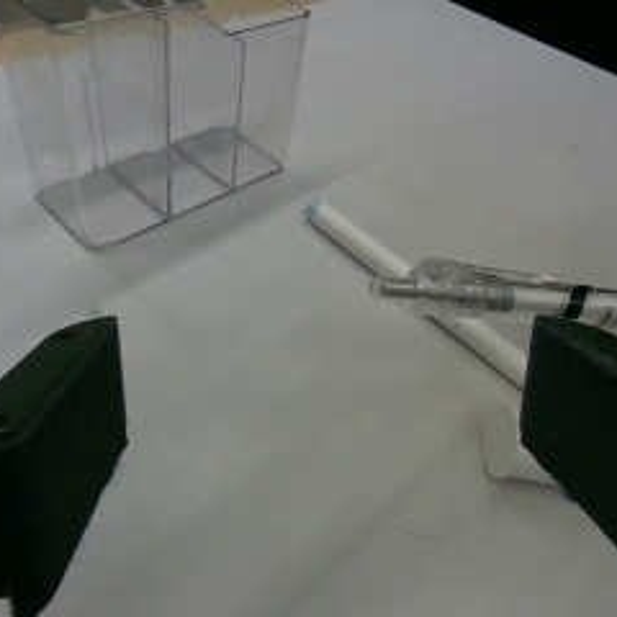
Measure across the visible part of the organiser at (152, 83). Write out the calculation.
Physical size ≈ 13.4 cm
Edge pixels: (19, 124), (291, 124)
Size in pixels = 291 − 19 = 272 px
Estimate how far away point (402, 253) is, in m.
0.285
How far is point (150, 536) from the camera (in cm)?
17.5
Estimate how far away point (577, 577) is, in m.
0.182
